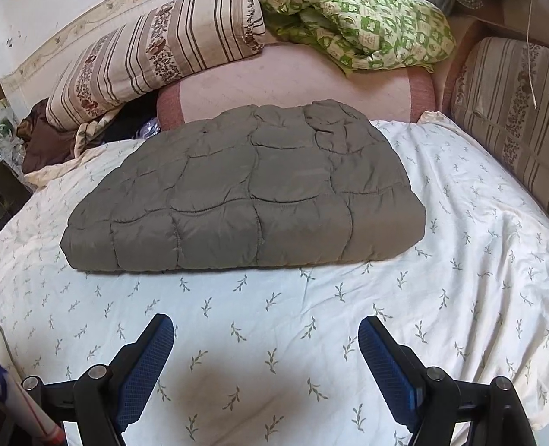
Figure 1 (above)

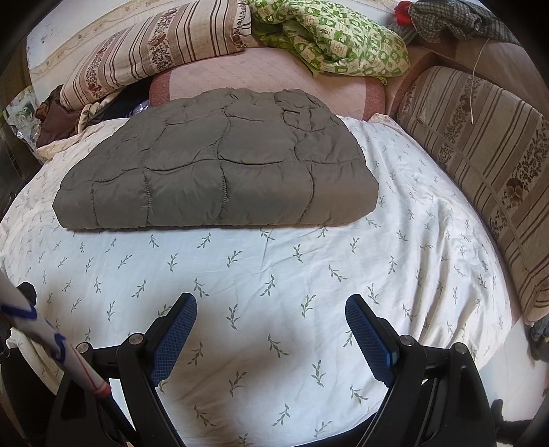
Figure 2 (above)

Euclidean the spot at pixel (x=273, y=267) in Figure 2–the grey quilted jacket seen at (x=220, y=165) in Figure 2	5 in
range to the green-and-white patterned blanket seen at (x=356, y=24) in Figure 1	17 in
